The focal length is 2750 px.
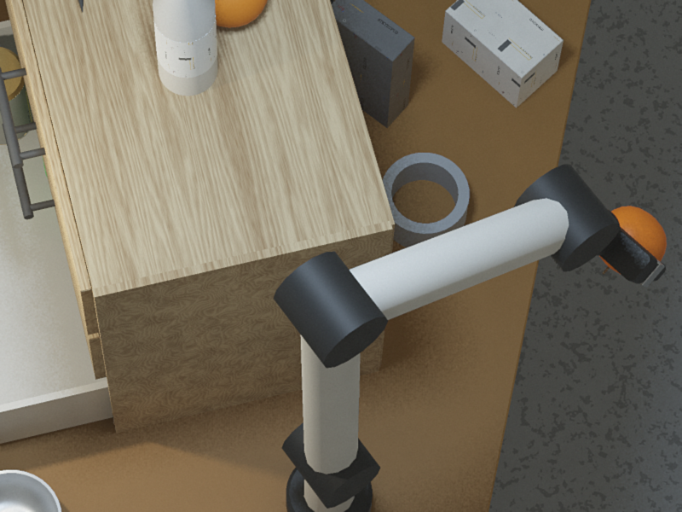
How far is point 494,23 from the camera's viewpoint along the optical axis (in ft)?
10.37

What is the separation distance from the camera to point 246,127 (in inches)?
108.27

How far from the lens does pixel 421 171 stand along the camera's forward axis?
3.15 metres

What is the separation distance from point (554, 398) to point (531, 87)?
0.97 metres

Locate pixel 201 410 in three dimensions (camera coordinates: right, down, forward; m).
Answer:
(-0.154, 0.171, 3.042)

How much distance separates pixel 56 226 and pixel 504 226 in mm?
705

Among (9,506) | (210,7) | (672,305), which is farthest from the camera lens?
(672,305)

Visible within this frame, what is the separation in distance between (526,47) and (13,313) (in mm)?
658

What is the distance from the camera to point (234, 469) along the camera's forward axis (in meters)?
3.02

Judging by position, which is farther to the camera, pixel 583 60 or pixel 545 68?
pixel 583 60

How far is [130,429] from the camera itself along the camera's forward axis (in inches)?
119.64

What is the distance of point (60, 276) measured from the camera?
10.158ft

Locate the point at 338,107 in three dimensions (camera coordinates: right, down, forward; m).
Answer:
(-0.002, -0.149, 2.761)

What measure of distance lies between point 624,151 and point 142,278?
1.68 m

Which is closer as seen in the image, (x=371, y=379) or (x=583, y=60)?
(x=371, y=379)

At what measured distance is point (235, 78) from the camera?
2.77 meters

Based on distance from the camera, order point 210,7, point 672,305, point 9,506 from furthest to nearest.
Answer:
point 672,305
point 9,506
point 210,7

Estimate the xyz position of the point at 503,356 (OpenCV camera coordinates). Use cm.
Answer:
(18.2, 11.2, 308.2)

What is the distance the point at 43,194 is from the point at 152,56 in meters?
0.41

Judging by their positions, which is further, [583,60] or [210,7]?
[583,60]

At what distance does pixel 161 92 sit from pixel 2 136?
42.4cm

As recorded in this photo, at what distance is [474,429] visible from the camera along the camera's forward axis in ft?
10.00

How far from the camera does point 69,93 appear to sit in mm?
2761
